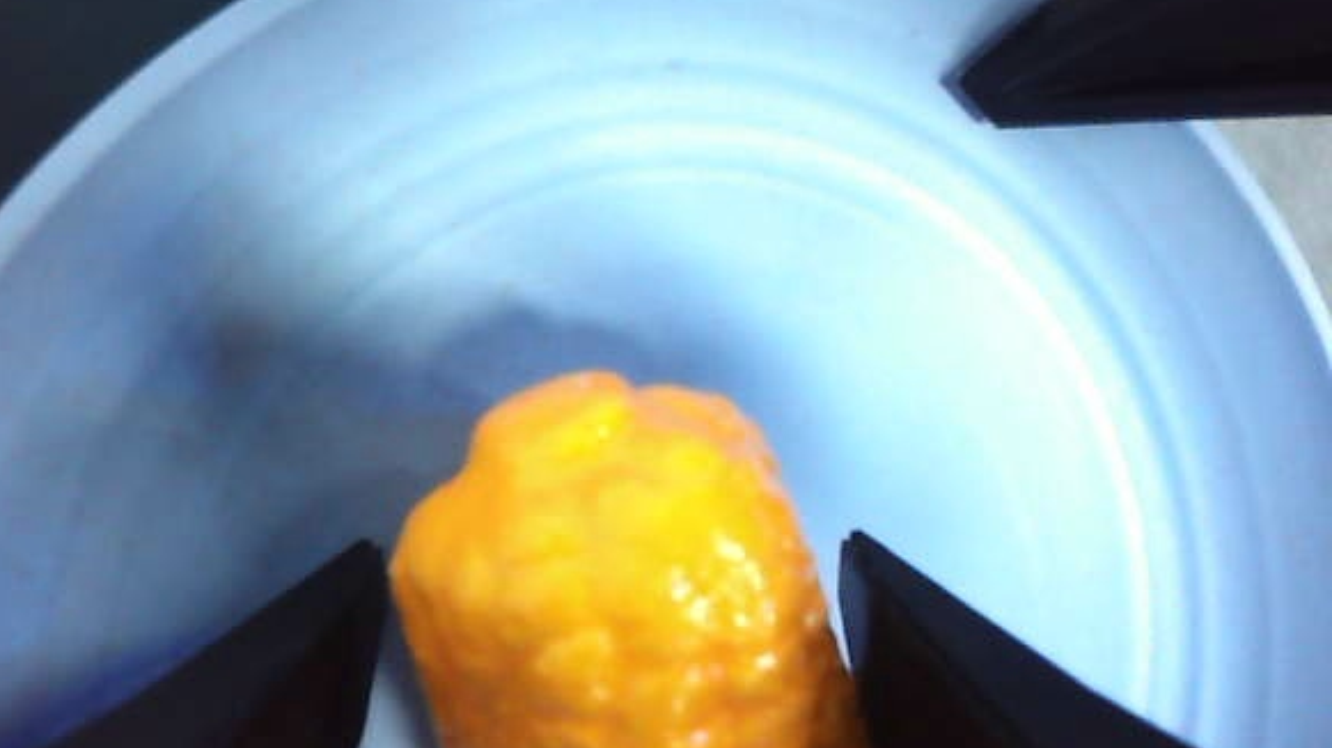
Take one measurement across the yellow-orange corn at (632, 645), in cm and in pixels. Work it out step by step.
True size ~ 4.4 cm
Edge pixels: (428, 704), (822, 591)
Size in the image = sqrt((822 - 428)**2 + (704 - 591)**2) = 410 px
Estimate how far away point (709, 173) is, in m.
0.148
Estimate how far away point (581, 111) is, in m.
0.138
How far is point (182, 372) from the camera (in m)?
0.123
